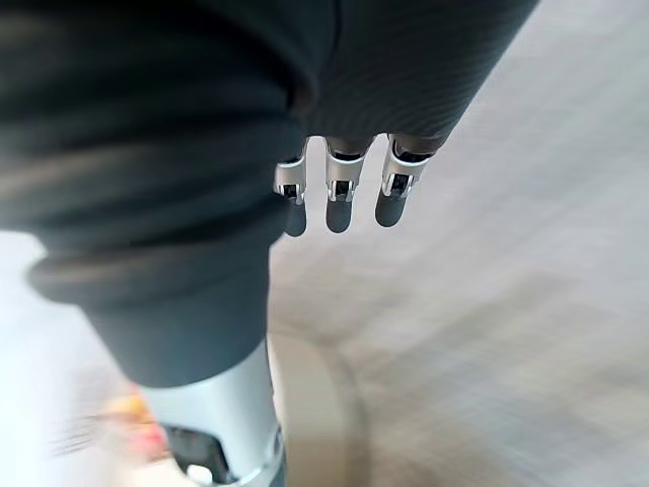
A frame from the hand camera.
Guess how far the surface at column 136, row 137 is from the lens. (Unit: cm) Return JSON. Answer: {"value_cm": 4.5}
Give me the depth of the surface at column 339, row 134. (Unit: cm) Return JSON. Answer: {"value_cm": 9.0}
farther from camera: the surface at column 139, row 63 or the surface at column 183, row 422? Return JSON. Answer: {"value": "surface at column 183, row 422"}
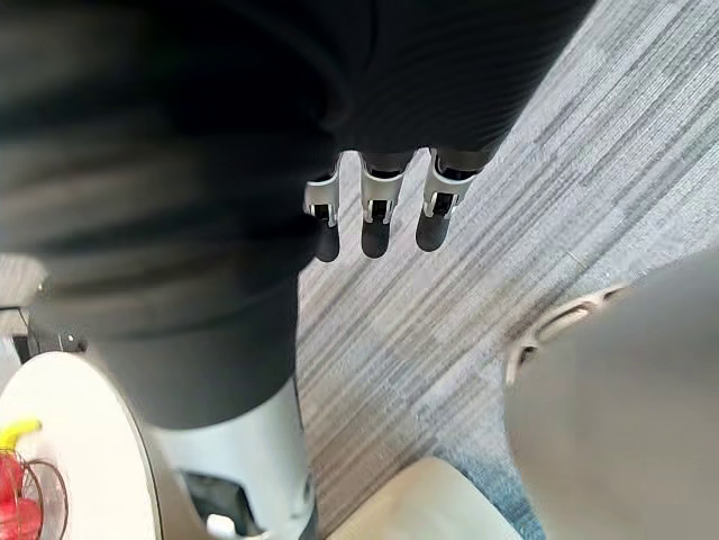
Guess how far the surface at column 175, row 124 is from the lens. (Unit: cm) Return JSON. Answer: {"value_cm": 4.4}
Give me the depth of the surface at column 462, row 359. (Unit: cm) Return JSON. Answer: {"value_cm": 54.7}
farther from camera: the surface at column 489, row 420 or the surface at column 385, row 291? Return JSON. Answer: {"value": "surface at column 385, row 291"}
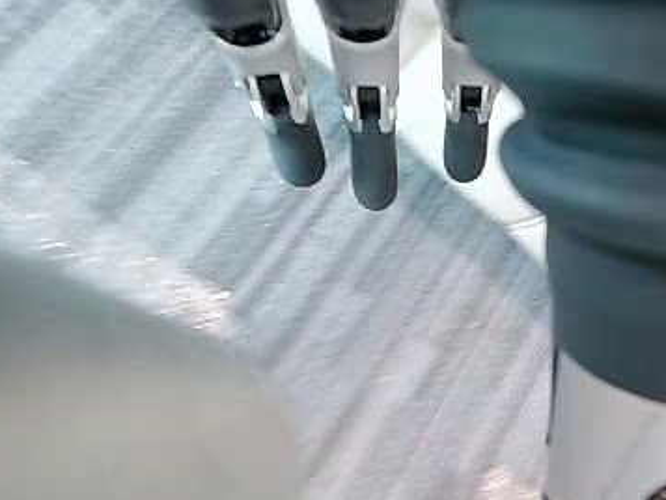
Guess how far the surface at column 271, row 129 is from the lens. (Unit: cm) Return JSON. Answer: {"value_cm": 16.5}
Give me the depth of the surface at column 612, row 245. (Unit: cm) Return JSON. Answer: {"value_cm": 4.9}
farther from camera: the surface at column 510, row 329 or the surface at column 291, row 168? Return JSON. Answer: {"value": "surface at column 510, row 329"}
